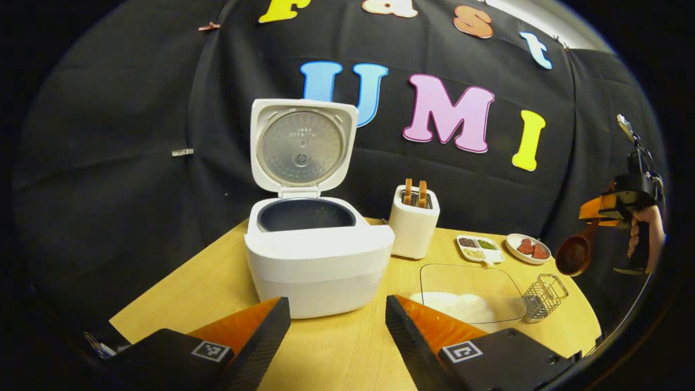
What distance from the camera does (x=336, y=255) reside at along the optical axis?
0.907 feet

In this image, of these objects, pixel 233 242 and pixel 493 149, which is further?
pixel 493 149

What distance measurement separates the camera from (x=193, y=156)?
2.529 ft

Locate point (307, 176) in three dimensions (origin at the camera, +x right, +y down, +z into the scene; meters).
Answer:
(-0.097, -0.054, 0.532)

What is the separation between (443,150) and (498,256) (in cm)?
46.9

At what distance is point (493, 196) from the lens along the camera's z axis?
2.539 feet

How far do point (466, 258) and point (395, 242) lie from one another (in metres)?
0.248

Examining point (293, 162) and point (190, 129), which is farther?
point (190, 129)

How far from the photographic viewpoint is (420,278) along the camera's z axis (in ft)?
1.600

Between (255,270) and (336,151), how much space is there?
0.359 m

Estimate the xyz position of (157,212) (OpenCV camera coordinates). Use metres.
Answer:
(-0.759, 0.073, 0.640)

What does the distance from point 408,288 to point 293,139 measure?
1.527 feet

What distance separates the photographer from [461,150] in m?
0.746

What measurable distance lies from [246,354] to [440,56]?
976 mm

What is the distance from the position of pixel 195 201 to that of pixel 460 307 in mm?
1051

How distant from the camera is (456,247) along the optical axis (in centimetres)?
64.3

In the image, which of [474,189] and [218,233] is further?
[218,233]

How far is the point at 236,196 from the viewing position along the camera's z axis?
89.1 cm

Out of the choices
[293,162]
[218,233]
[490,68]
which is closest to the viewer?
[293,162]

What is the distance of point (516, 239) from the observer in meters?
0.661

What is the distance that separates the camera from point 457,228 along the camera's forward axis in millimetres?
832

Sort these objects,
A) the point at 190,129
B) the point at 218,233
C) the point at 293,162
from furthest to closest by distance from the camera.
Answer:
the point at 218,233, the point at 190,129, the point at 293,162

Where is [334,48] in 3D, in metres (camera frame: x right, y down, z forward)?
(-0.039, -0.635, 0.663)
